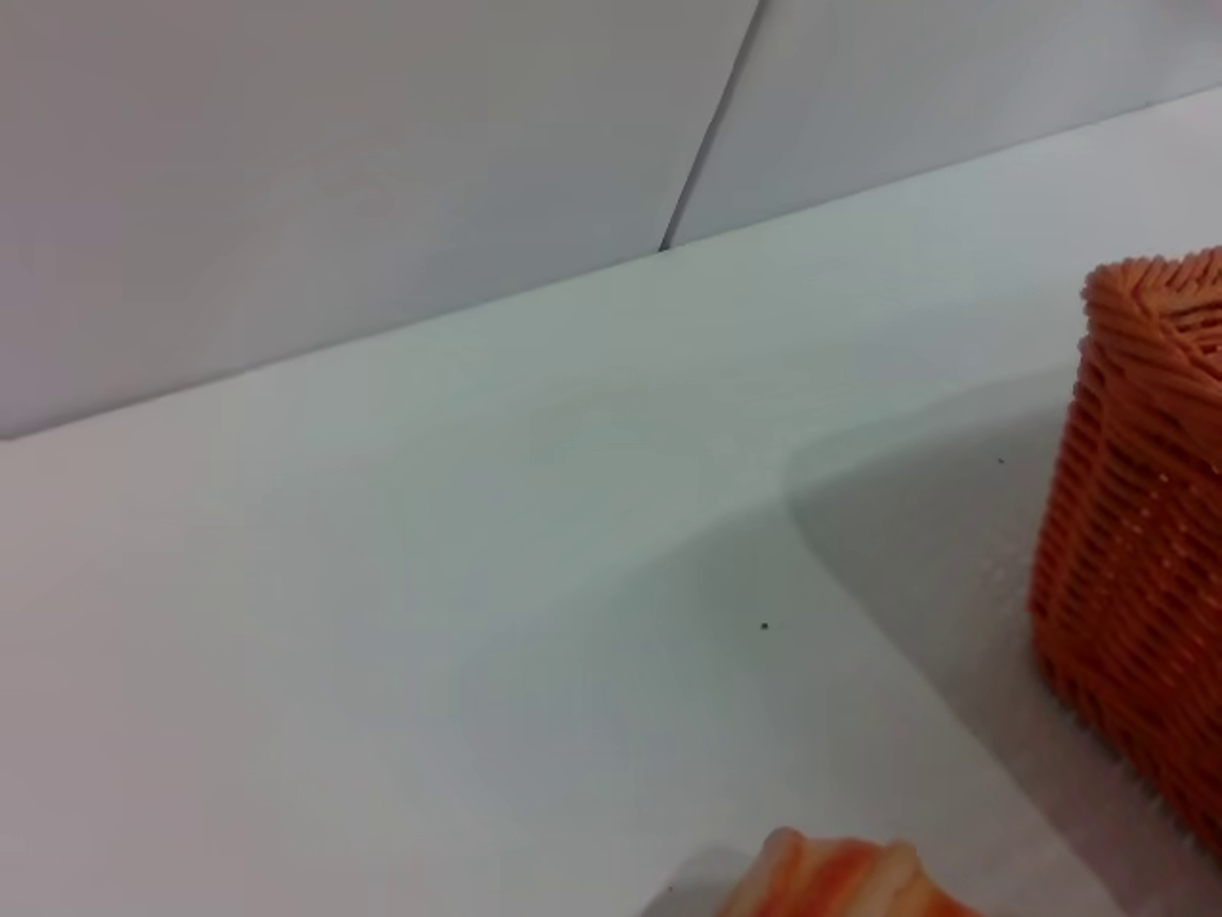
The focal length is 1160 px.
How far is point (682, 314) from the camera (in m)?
0.366
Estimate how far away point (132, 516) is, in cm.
25.0
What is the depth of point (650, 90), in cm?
32.0
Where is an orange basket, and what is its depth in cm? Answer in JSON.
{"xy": [1127, 581], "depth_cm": 25.2}
